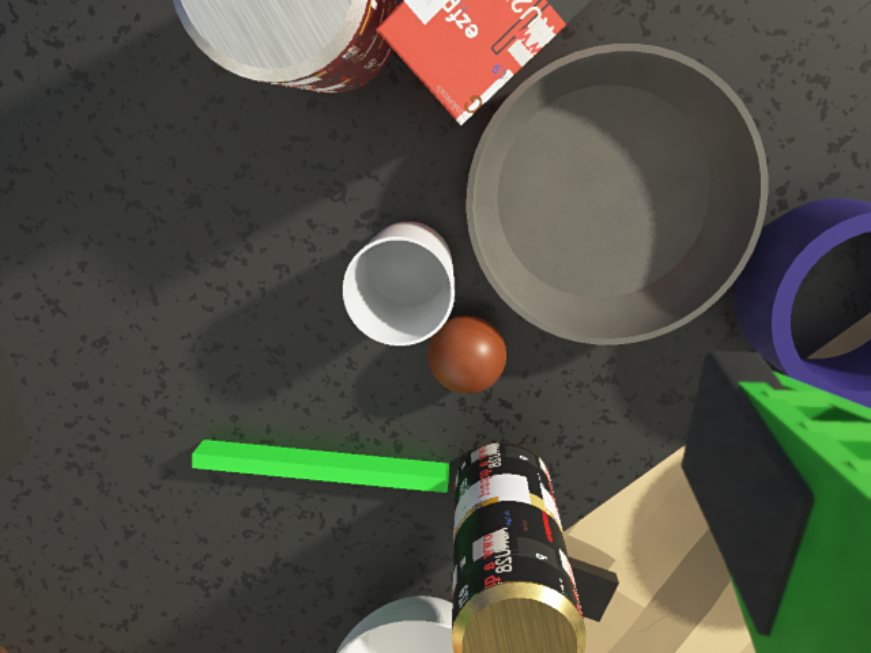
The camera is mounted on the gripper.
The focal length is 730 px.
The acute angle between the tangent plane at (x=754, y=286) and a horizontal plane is 90°.
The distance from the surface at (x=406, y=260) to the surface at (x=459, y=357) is 6.0 cm.
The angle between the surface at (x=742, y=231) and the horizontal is 80°.
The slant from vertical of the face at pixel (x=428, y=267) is 90°.
